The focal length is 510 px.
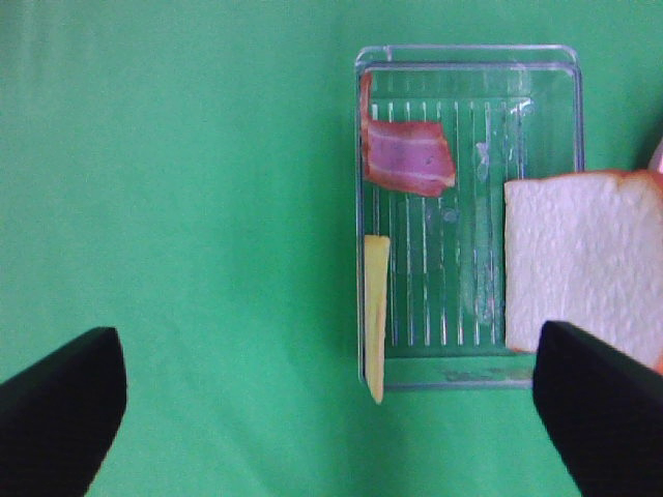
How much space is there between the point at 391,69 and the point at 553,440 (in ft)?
0.785

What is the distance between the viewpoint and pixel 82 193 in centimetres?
33.3

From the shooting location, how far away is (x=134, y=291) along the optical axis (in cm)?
33.2

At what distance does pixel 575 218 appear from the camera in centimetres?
27.4

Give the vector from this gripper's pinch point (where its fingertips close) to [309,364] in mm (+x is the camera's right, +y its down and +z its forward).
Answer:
(-13, 60, 215)

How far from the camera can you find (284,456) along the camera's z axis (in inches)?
13.10

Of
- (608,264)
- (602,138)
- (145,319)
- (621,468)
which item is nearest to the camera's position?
(621,468)

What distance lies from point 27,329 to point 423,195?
10.59 inches

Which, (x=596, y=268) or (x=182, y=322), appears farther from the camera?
(x=182, y=322)

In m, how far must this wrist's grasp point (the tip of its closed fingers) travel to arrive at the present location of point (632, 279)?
0.178

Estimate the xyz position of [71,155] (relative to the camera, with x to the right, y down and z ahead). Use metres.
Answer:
(-0.167, -0.045, 0.334)

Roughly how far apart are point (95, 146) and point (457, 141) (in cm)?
24.0

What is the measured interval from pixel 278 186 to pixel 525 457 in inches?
9.58

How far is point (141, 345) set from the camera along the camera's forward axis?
33.0cm

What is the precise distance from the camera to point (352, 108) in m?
0.347

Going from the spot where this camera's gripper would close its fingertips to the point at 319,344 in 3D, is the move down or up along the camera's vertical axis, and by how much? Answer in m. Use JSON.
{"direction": "down", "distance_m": 0.047}

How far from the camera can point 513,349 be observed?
0.329 m

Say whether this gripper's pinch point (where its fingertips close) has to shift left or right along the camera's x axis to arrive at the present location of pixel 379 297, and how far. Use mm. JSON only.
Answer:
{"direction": "right", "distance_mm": 25}

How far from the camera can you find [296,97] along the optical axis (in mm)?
345

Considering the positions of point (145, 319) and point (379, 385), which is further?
point (145, 319)

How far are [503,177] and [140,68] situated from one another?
254mm

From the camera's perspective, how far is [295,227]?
34.0cm

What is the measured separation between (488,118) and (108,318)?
0.932 feet

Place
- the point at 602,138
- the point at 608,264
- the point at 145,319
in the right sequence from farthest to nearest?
the point at 602,138
the point at 145,319
the point at 608,264

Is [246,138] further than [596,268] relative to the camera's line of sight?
Yes

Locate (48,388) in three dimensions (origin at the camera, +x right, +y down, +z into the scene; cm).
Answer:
(-4.9, 2.8, 9.0)

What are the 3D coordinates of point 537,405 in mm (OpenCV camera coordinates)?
(49, 43, 122)
